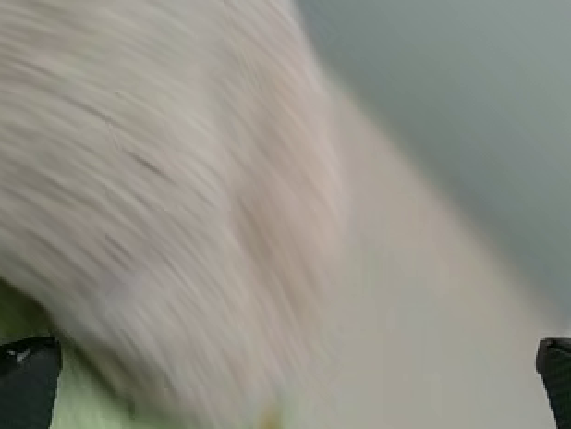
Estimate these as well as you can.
The range offset of the point at (x=141, y=400) beyond the point at (x=34, y=180) is 1.1 inches.
Between the point at (x=268, y=113) and the point at (x=89, y=163), the one lying at greater depth is the point at (x=268, y=113).
The z-distance from the camera to the point at (x=289, y=130) is 4.7 inches.
The distance from the camera to the point at (x=109, y=272) is 3.5 inches.
The direct distance between the point at (x=268, y=113) and the point at (x=97, y=289) works out to 1.6 inches.
The distance separating the point at (x=34, y=180) and the point at (x=289, y=130) is roughly 2.0 inches.
The point at (x=97, y=289) has a depth from the camera of 3.5 inches.
